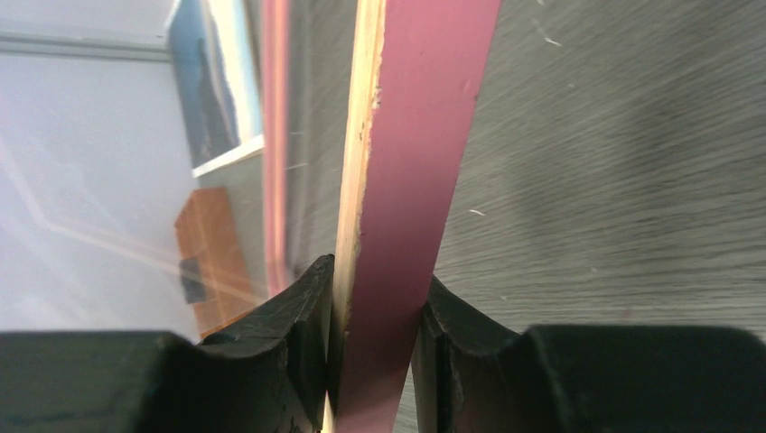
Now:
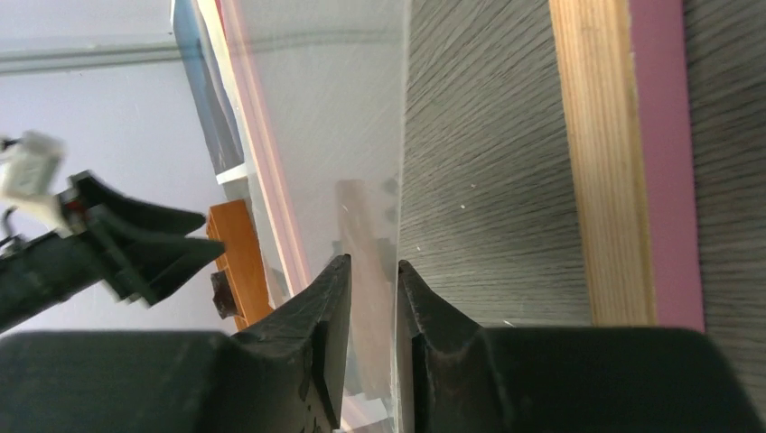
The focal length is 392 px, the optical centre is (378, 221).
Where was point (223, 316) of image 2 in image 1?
[188, 300]
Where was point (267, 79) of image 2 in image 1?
[282, 66]
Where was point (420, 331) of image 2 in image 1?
on the gripper
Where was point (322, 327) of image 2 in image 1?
on the gripper
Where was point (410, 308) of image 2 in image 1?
on the gripper
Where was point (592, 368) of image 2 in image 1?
on the gripper
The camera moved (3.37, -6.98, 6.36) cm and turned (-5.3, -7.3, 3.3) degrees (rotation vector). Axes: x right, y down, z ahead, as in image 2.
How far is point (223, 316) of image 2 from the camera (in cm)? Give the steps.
Same point in image 1: (188, 300)
Lens distortion: small
Corrected for the turn = (188, 300) rotated by (5.3, 7.3, -3.3) degrees = (252, 269)
Shift in y = 269 - 316 = -47 px
Pixels from centre = 269 - 221 = 48 px
Depth = (focal length * move down - pixels from centre * move ahead) / shift = (392 * (-6.98) - 48 * 6.36) / (-47) = (-2736.16 - 305.28) / (-47) = -3041.44 / (-47) = 64.7 cm
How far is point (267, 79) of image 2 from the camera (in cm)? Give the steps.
Same point in image 1: (282, 66)
Lens distortion: small
Corrected for the turn = (282, 66) rotated by (5.3, 7.3, -3.3) degrees = (321, 31)
Shift in x = 321 - 267 = 54 px
Pixels from centre = 321 - 378 = -57 px
Depth = (focal length * move right - pixels from centre * move ahead) / shift = (392 * 3.37 - (-57) * 6.36) / 54 = (1321.04 - (-362.52)) / 54 = 1683.56 / 54 = 31.2 cm
